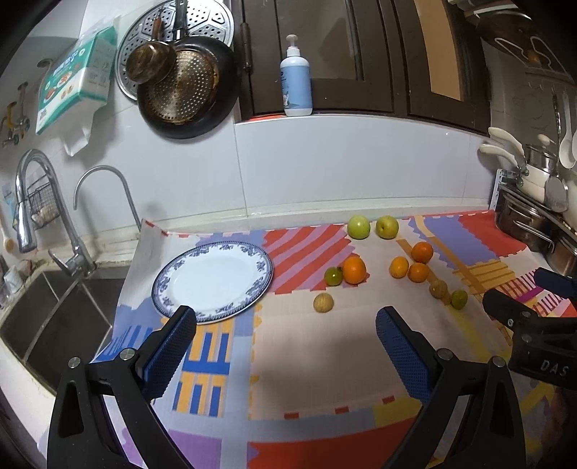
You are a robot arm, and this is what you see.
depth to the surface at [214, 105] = 330 mm
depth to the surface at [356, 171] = 441 mm
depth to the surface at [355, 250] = 410 mm
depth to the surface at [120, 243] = 494 mm
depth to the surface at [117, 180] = 420 mm
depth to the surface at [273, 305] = 309 mm
